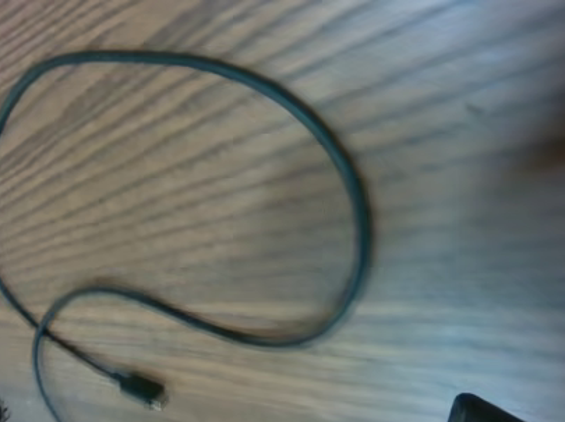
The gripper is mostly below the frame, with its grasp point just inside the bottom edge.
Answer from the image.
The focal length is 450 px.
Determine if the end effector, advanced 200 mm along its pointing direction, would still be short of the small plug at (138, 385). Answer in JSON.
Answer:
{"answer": false}
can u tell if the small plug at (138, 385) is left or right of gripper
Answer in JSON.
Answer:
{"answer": "left"}
